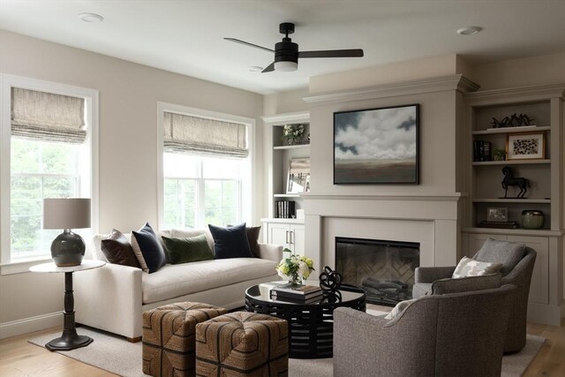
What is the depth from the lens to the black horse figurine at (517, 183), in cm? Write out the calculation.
Opposite edges: (506, 165), (506, 198)
Real size across the line of sight ≈ 33.7 cm
Apparent size = 198 − 165 = 33 px
Focal length ≈ 500 px
Distance from the camera = focal length × real size / apparent size = 500 × 33.7 / 33 = 510.6 cm
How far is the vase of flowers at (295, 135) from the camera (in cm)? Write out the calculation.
Opposite edges: (282, 134), (304, 134)
Real size across the line of sight ≈ 30.2 cm
Apparent size = 304 − 282 = 22 px
Distance from the camera = focal length × real size / apparent size = 500 × 30.2 / 22 = 686.4 cm
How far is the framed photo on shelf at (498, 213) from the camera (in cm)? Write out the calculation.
Opposite edges: (486, 214), (508, 214)
Real size across the line of sight ≈ 22.8 cm
Apparent size = 508 − 486 = 22 px
Distance from the camera = focal length × real size / apparent size = 500 × 22.8 / 22 = 518.2 cm
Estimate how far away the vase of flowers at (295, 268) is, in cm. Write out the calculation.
Opposite edges: (280, 261), (310, 274)
Real size across the line of sight ≈ 27.3 cm
Apparent size = √((310 − 280)² + (274 − 261)²) = 33 px
Distance from the camera = focal length × real size / apparent size = 500 × 27.3 / 33 = 413.6 cm
